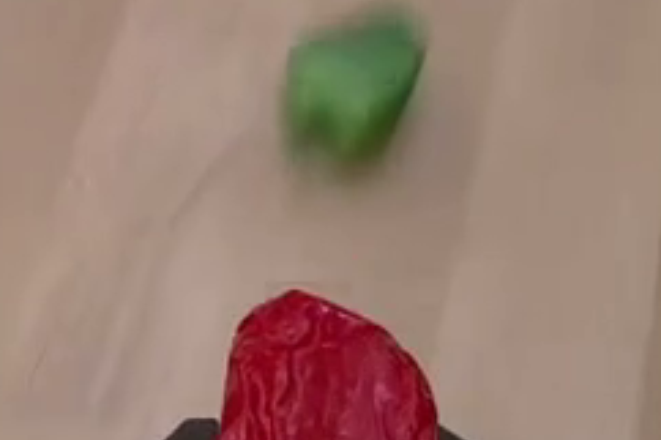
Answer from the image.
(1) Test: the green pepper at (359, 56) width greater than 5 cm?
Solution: no
